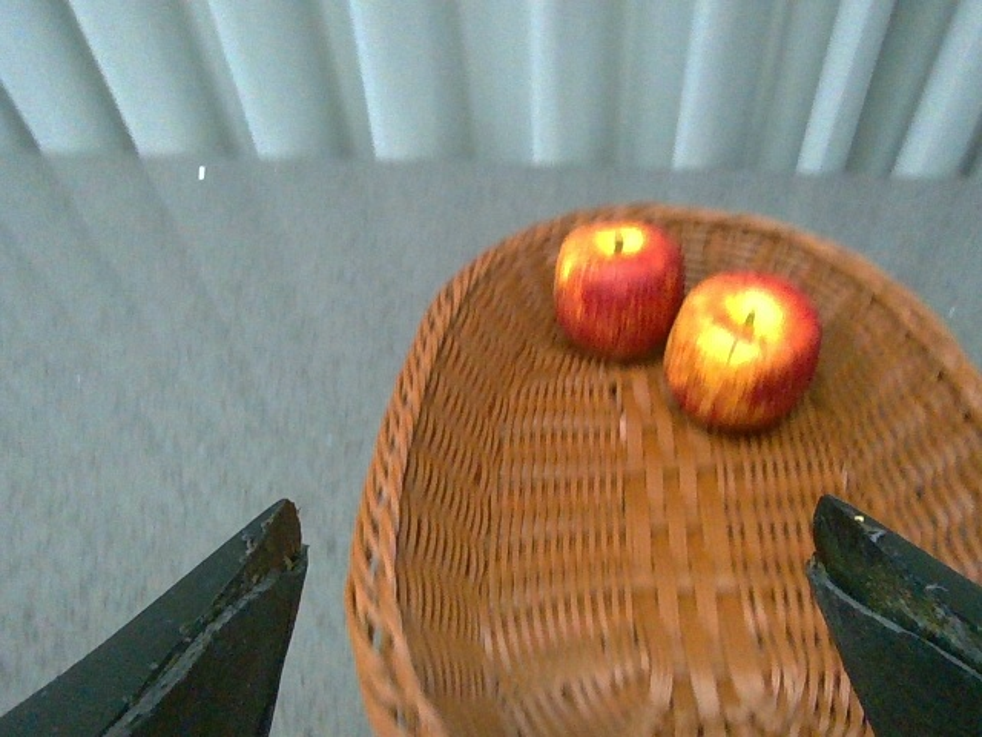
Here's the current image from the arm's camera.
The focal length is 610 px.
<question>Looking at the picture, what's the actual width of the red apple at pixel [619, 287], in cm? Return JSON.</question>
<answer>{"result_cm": 6.4}</answer>
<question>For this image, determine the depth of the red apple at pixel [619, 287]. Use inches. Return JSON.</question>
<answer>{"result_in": 11.6}</answer>
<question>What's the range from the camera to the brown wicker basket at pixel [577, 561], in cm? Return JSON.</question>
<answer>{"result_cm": 26.0}</answer>
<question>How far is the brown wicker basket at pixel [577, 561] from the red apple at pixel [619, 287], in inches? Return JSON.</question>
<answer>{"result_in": 5.0}</answer>
